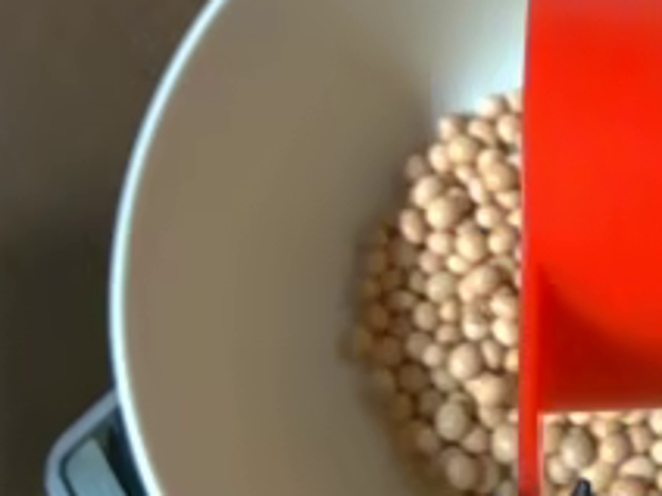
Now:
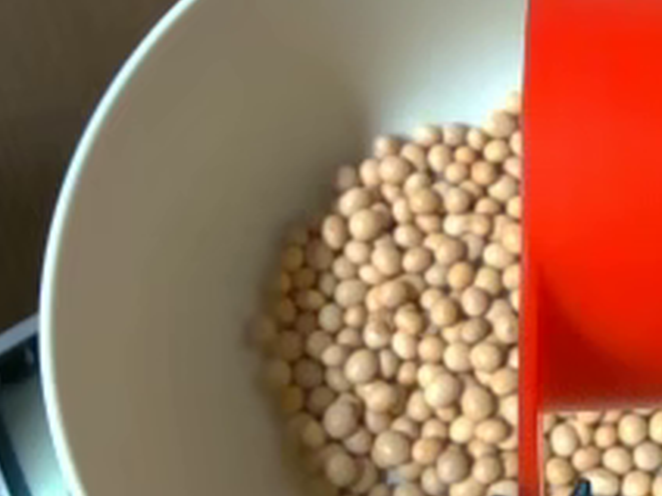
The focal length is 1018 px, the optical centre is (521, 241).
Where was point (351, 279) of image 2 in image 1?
[439, 272]
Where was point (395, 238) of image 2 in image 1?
[477, 221]
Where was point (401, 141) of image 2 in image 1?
[465, 119]
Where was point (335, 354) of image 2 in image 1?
[436, 353]
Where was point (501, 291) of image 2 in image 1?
hidden
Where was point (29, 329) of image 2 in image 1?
hidden
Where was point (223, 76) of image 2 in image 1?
[261, 89]
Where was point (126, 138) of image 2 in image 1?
[172, 173]
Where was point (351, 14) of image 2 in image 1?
out of view
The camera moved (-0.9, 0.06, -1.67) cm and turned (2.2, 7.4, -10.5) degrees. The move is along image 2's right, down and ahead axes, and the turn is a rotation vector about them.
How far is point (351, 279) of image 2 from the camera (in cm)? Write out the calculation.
In image 1: (439, 272)
Lens distortion: small
Corrected for the turn = (439, 272) rotated by (-2.2, -7.4, 10.5) degrees = (297, 284)
Disparity in x = 297 - 351 = -54 px
Pixels from centre = 297 - 521 = -224 px
Depth = (focal length * move right - pixels from centre * move ahead) / disparity = (1018 * (-0.9) - (-224) * (-1.67)) / (-54) = (-916.2 - 374.08) / (-54) = -1290.28 / (-54) = 23.9 cm
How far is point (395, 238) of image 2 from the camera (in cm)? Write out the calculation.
In image 1: (477, 221)
Lens distortion: small
Corrected for the turn = (477, 221) rotated by (-2.2, -7.4, 10.5) degrees = (345, 240)
Disparity in x = 345 - 395 = -50 px
Pixels from centre = 345 - 521 = -176 px
Depth = (focal length * move right - pixels from centre * move ahead) / disparity = (1018 * (-0.9) - (-176) * (-1.67)) / (-50) = (-916.2 - 293.92) / (-50) = -1210.12 / (-50) = 24.2 cm
